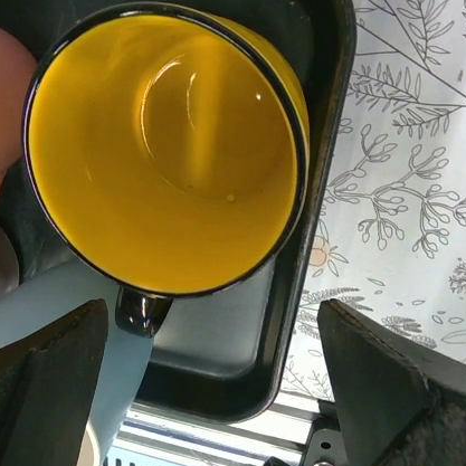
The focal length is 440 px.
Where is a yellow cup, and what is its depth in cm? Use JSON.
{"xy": [164, 136], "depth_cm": 20.1}
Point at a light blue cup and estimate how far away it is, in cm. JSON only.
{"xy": [58, 291], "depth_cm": 19.0}
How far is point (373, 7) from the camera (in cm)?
17.2
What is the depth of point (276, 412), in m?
0.28
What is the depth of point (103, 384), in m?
0.17
